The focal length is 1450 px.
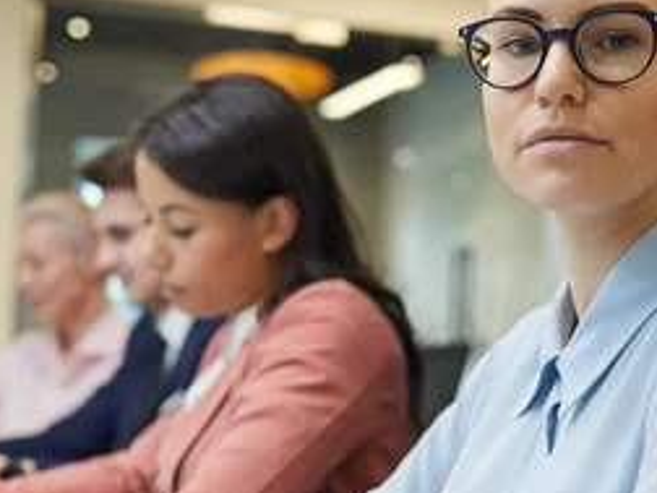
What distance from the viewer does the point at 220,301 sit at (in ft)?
6.88

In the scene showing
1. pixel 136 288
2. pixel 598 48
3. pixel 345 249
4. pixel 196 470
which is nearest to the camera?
pixel 598 48

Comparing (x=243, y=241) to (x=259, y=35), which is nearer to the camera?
(x=243, y=241)

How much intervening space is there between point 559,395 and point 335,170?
106 cm

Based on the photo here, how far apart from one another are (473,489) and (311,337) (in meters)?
0.69

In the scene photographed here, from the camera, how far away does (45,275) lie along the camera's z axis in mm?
3924

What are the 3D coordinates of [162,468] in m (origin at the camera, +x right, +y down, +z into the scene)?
(-0.23, 0.31, 2.04)

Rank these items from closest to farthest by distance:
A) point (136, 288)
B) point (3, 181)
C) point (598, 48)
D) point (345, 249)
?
point (598, 48), point (345, 249), point (136, 288), point (3, 181)

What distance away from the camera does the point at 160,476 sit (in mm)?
2031

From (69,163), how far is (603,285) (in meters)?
4.29

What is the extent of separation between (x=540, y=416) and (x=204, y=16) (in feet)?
14.4

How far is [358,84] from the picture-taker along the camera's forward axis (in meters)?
5.56

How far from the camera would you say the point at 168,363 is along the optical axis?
303cm

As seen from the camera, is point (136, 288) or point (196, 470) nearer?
point (196, 470)

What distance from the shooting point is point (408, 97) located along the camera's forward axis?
220 inches

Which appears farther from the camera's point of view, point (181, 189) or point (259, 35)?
point (259, 35)

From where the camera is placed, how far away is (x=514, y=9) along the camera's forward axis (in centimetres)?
111

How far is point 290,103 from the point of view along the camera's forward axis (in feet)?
6.72

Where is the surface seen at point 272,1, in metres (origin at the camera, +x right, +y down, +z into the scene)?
(-0.21, -0.90, 5.37)

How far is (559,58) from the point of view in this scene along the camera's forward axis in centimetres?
108

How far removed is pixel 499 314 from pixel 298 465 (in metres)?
3.75

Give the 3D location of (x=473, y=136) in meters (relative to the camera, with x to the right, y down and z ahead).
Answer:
(0.53, -0.40, 5.35)

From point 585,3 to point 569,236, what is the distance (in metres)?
0.19
